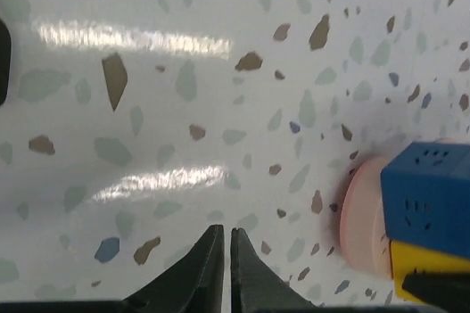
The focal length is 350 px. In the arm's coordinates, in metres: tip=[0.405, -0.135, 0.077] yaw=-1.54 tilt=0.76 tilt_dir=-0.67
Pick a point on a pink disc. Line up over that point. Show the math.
Pink disc: at (361, 226)
Going straight down, the gripper lands at: (172, 190)
Error right in the picture ≈ 0.137 m
Error up in the picture ≈ -0.044 m
Picture right, in the arm's axes = (cos(yaw), sin(yaw)) = (cos(-1.54), sin(-1.54)) = (0.031, -1.000)
Picture up, in the arm's axes = (-sin(yaw), cos(yaw)) = (1.000, 0.031)
Move = error right × picture right + error up × picture up = 0.137 × (0.031, -1.000) + (-0.044) × (1.000, 0.031) = (-0.040, -0.138) m
Target = tip + move = (0.405, -0.135) + (-0.040, -0.138) = (0.365, -0.273) m
Distance to move = √((-0.040)² + (-0.138)²) = 0.144 m
Lined up before the move (within 0.02 m)? 0.144 ≥ 0.02, so no
